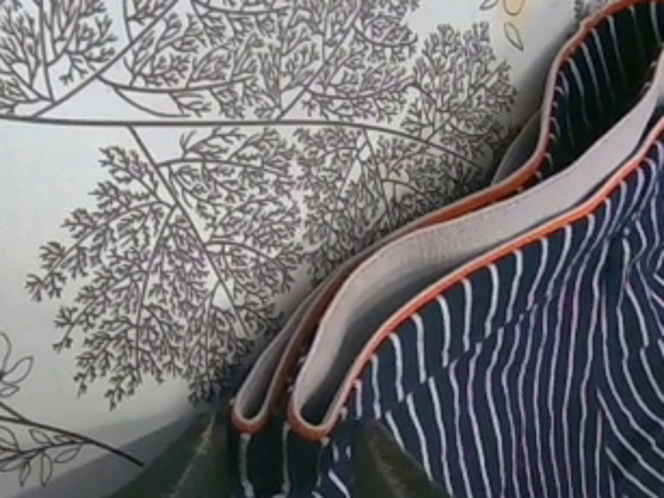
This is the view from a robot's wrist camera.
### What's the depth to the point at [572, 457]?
25.2 centimetres

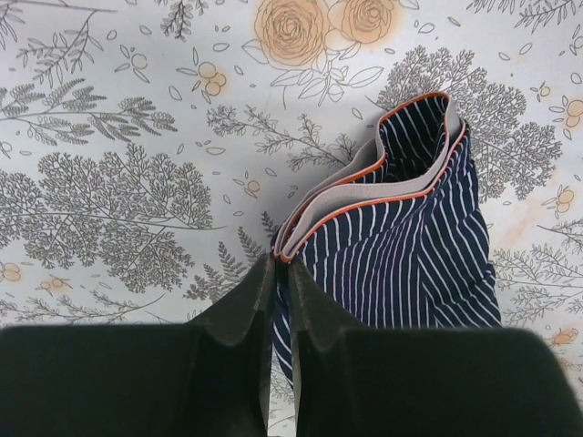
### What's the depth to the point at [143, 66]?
19.5 centimetres

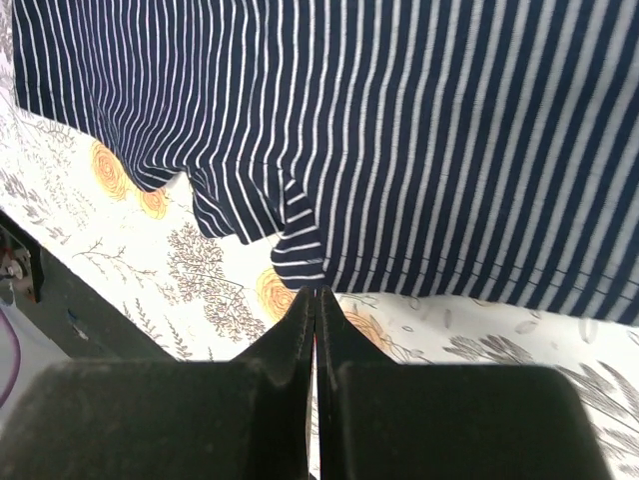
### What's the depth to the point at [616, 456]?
14.3 centimetres

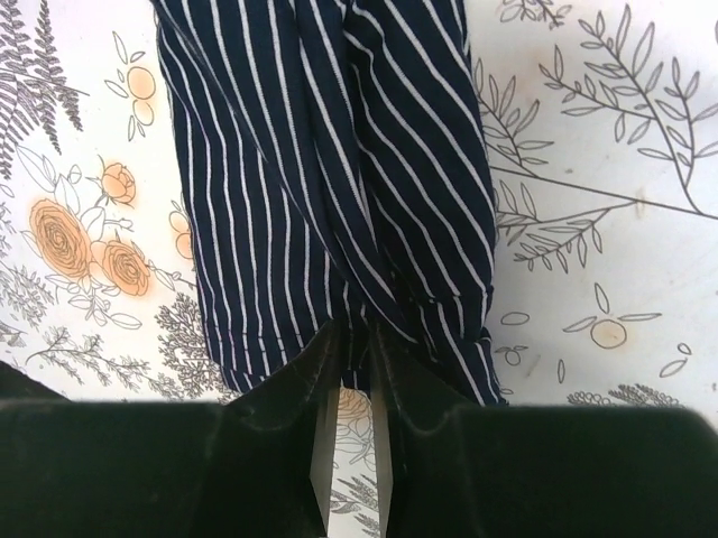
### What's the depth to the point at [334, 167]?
11.6 centimetres

